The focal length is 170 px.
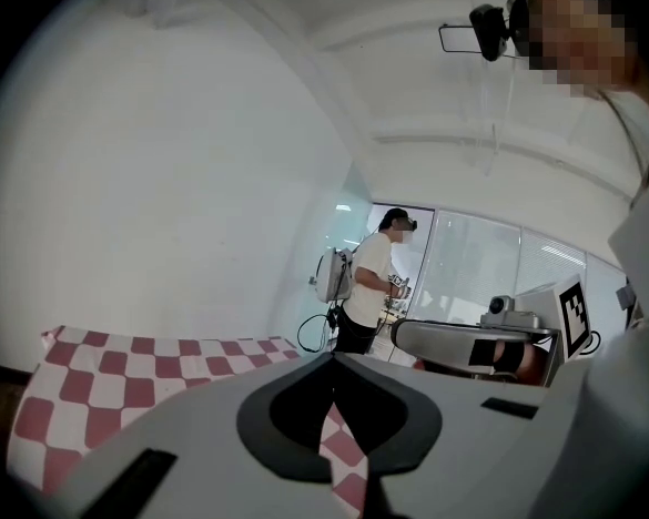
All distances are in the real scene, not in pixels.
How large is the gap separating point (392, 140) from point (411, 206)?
4.245ft

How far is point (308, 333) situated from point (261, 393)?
75.16 inches

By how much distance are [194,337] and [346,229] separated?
1807mm

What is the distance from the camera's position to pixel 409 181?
2.140 metres

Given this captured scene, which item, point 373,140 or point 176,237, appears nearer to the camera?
point 176,237

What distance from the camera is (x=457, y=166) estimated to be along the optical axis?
1.834 m

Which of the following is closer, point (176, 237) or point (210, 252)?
point (176, 237)

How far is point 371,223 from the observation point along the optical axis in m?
2.540

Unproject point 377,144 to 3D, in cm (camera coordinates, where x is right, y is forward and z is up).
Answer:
(89.5, 252.4, 199.7)

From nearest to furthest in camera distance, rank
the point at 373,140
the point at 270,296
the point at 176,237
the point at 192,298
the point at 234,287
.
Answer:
the point at 176,237 → the point at 192,298 → the point at 234,287 → the point at 270,296 → the point at 373,140

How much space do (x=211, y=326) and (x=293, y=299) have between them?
0.764 m

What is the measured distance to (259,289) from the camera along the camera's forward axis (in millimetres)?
1272

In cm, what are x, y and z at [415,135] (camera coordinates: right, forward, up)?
(137.1, 207.6, 193.4)

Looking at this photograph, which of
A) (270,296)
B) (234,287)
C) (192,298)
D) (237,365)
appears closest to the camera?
(237,365)

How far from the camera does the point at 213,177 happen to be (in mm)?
842

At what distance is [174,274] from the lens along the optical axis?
0.779 metres

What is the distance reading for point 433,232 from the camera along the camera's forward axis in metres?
1.899

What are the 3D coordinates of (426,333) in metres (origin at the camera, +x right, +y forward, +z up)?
(0.072, 0.101, -0.052)

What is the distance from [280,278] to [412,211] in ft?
6.380

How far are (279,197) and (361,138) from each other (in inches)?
74.67

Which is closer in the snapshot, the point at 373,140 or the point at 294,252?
the point at 294,252

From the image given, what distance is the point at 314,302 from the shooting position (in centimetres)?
181.3

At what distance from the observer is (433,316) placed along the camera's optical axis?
5.536 ft
